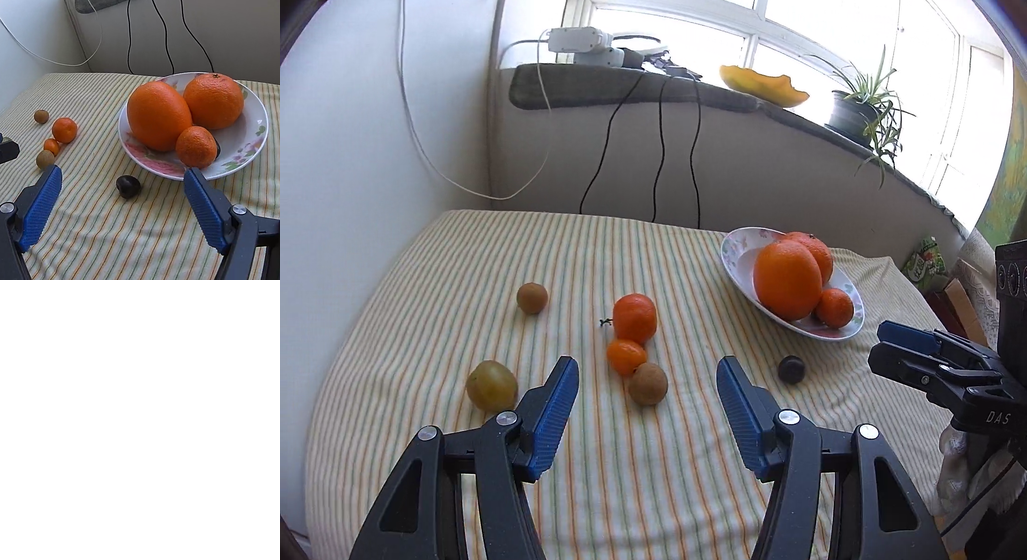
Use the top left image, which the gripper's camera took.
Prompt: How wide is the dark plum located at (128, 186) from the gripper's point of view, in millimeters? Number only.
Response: 22

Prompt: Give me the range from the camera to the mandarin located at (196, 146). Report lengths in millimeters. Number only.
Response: 154

